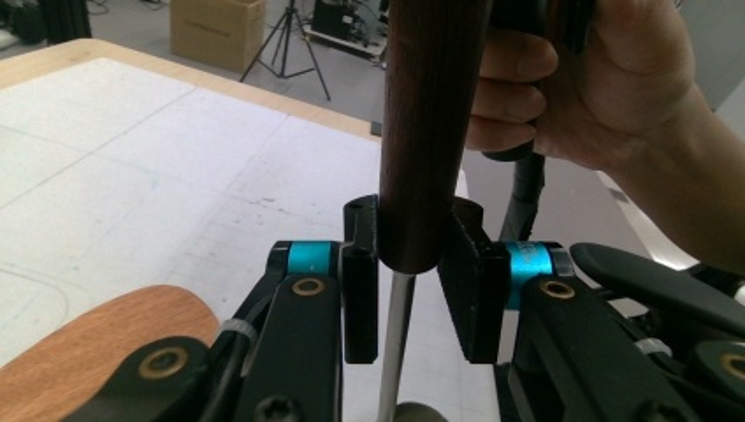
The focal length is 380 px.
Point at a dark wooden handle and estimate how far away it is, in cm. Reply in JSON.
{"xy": [436, 29], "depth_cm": 6.8}
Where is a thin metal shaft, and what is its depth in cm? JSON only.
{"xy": [401, 289], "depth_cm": 10.7}
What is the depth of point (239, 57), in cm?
205.4
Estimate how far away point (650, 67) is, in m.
0.156
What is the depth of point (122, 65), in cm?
48.9
